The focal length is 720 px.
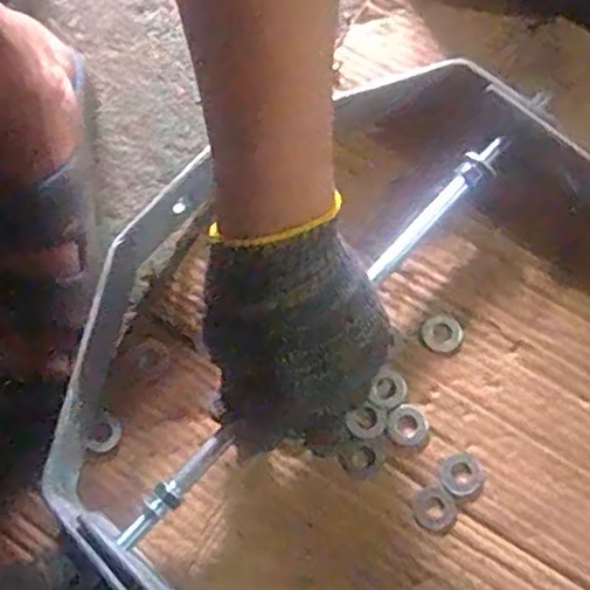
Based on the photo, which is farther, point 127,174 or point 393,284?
point 127,174

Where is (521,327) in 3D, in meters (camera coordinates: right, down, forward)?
(0.148, 0.021, 0.470)

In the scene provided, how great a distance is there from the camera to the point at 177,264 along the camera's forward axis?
498 millimetres

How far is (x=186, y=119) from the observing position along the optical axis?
53.3 cm

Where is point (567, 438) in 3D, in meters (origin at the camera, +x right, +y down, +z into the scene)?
(0.171, 0.090, 0.451)

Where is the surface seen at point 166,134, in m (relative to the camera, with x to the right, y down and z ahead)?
(-0.094, -0.117, 0.534)

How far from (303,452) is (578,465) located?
0.17 m

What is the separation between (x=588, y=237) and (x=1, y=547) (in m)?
0.42

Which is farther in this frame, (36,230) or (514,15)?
(514,15)

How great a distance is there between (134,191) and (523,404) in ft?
1.00

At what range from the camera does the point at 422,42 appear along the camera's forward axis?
1.767 ft

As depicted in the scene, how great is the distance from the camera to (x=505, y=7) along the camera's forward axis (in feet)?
1.73

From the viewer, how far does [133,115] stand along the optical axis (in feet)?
1.77

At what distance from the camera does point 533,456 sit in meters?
0.45

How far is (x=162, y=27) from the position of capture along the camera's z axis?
0.56 meters

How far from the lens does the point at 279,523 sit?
44.8 cm

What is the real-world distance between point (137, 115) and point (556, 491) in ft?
1.28

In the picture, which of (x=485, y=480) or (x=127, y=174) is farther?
(x=127, y=174)

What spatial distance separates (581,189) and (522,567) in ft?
0.78

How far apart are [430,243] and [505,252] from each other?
50 millimetres

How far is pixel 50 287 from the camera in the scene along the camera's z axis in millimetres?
472
